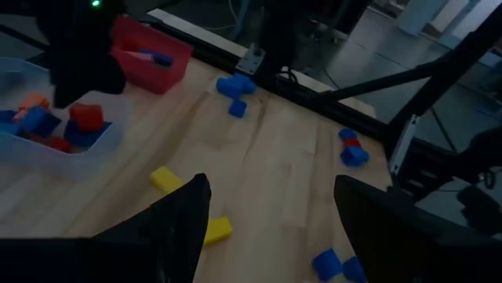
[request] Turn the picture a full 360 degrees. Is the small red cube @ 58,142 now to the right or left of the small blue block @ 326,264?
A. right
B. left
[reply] B
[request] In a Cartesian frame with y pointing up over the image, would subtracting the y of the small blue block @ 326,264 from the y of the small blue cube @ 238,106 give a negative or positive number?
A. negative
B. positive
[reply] B
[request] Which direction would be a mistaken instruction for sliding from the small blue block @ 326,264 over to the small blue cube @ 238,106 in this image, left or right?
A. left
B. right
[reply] B
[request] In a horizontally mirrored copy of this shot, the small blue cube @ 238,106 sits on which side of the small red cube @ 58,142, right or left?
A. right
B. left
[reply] B
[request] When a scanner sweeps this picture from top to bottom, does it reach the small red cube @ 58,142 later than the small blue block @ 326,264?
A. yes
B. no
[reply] B
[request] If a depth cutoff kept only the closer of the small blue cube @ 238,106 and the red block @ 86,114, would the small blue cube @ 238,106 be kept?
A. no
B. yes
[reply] A
